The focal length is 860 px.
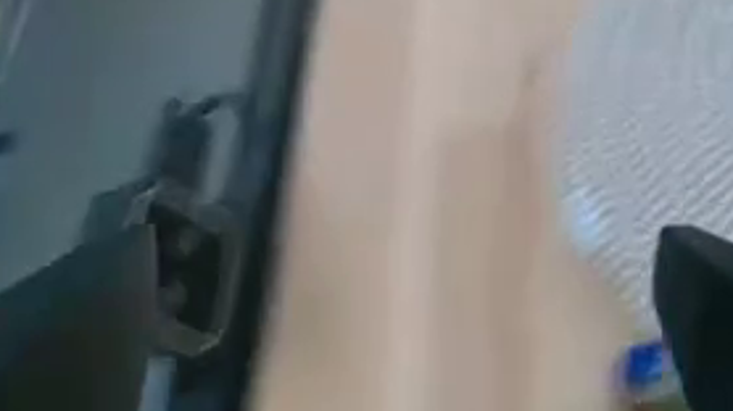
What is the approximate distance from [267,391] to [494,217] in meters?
0.089

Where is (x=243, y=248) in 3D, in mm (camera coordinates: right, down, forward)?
(-43, 15, 300)

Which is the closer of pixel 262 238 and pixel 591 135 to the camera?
pixel 591 135

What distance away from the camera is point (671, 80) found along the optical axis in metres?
0.241

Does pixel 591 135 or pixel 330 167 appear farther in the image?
pixel 330 167

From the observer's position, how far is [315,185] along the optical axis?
30.2 cm

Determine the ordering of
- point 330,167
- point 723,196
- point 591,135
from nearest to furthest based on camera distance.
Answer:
point 723,196 → point 591,135 → point 330,167

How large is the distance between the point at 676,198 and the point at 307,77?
0.511ft

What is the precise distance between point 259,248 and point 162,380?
2.16 inches

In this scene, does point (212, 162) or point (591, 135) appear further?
point (212, 162)

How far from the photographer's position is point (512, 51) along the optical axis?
283 millimetres

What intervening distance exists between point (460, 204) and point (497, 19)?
0.071m

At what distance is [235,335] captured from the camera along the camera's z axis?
28.6 cm

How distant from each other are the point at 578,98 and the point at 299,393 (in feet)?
0.401

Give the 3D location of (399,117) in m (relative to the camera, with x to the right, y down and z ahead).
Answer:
(0.011, -0.031, 0.297)

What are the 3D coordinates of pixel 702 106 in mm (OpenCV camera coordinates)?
(91, -27, 232)

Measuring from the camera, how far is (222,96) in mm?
340

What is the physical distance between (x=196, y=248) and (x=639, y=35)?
153mm

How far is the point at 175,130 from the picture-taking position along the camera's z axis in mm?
307

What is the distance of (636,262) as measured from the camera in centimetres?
22.3

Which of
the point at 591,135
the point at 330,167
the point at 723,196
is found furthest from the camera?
the point at 330,167

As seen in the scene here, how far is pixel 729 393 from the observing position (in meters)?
0.095

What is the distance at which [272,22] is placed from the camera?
357 mm
